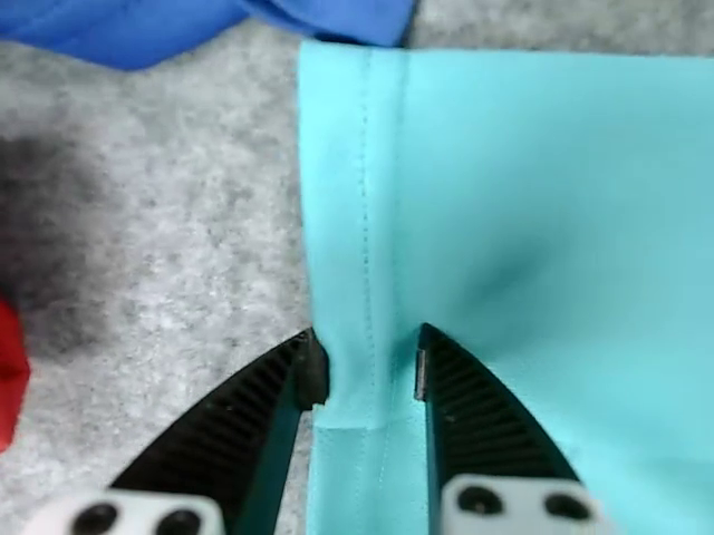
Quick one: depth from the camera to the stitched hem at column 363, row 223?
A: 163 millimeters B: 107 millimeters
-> B
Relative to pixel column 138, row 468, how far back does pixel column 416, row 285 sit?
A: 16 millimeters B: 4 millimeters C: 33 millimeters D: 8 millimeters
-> C
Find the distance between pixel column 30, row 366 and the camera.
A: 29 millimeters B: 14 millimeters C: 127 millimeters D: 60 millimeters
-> C
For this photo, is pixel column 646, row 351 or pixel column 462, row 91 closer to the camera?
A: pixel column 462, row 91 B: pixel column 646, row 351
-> A
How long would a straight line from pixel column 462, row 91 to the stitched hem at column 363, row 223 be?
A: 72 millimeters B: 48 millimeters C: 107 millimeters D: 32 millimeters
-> D
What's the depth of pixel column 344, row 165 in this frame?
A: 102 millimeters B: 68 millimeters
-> A
